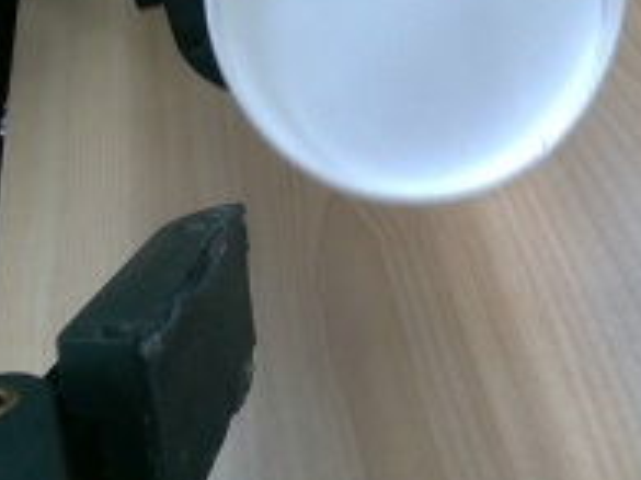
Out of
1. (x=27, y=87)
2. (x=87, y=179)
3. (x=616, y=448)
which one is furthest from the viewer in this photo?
(x=27, y=87)

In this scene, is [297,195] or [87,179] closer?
[297,195]

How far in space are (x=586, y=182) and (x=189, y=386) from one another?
0.558ft

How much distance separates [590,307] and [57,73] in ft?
0.808

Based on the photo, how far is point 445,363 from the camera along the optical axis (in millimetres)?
200

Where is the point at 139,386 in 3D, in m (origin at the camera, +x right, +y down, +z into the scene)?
(-0.016, 0.014, 0.070)

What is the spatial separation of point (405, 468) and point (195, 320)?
12.5 centimetres

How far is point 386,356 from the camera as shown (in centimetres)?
20.7

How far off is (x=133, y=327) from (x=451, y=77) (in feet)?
0.180

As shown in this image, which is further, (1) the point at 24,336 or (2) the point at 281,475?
(1) the point at 24,336

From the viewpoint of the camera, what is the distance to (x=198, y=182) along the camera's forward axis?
10.46 inches

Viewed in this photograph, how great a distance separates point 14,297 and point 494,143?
0.212 metres

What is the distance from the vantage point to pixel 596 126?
224 millimetres

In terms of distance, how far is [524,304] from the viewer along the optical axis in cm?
20.1

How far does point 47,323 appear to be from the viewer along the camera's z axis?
254 mm

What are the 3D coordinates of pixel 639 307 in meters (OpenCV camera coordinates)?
(0.089, 0.019, 0.190)

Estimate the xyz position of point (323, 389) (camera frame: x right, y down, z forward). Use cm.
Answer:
(0.2, 4.3, 20.8)

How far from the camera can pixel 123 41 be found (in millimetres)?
322

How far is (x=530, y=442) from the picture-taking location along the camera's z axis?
182 mm

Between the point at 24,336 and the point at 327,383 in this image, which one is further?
the point at 24,336

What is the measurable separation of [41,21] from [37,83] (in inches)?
1.73

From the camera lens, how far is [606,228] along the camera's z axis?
20.5 cm

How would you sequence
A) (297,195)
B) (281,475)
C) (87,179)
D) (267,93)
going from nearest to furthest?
(267,93)
(281,475)
(297,195)
(87,179)
